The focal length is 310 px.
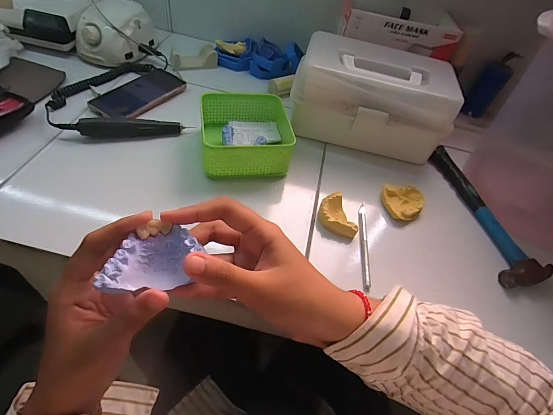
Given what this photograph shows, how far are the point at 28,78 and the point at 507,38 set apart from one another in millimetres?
844

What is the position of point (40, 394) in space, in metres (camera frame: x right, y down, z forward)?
(-0.153, 0.121, 0.203)

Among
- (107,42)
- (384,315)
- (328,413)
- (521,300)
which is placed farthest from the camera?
(107,42)

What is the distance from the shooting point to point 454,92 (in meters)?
0.475

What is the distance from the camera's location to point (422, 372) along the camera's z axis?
0.757 ft

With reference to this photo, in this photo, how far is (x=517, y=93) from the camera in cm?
46.5

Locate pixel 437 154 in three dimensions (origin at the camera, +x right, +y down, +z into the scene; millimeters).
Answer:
(283, -94, 552)

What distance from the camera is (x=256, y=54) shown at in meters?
0.642

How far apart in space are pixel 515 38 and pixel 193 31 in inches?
33.32

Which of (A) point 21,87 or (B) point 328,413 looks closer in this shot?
(B) point 328,413

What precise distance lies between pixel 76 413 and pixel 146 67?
57.0 cm

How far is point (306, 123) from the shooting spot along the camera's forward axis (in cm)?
52.0

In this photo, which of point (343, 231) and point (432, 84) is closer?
point (343, 231)

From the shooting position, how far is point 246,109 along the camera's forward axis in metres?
0.526

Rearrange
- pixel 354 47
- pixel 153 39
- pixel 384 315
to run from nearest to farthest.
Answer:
pixel 384 315 → pixel 354 47 → pixel 153 39

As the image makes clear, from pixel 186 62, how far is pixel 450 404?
2.217ft

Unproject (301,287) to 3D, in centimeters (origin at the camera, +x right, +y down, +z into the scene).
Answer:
(1.7, 5.3, 21.0)

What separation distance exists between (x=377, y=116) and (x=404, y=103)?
4.4cm

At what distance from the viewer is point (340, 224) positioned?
0.422 meters

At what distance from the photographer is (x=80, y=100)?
0.526 meters

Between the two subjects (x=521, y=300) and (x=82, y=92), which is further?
(x=82, y=92)

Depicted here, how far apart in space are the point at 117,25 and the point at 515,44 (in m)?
0.723

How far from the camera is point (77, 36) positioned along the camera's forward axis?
583 mm
